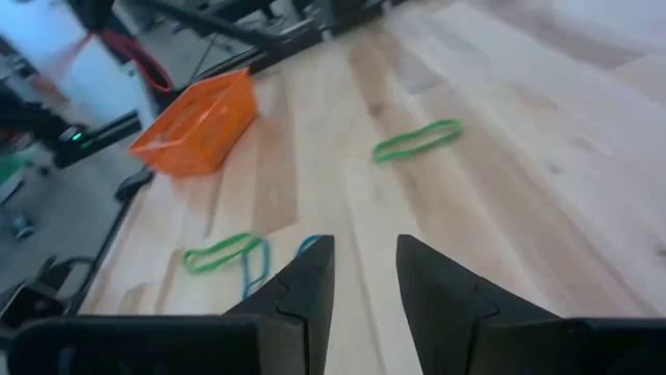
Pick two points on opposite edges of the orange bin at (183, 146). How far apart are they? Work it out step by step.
Actual span ≈ 15.9 cm
Opposite edges: (160, 170), (250, 80)
Apparent span = sqrt((250 - 160)^2 + (170 - 80)^2) = 127 px
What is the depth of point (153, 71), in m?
0.575
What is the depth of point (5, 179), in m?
3.112
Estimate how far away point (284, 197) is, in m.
0.310
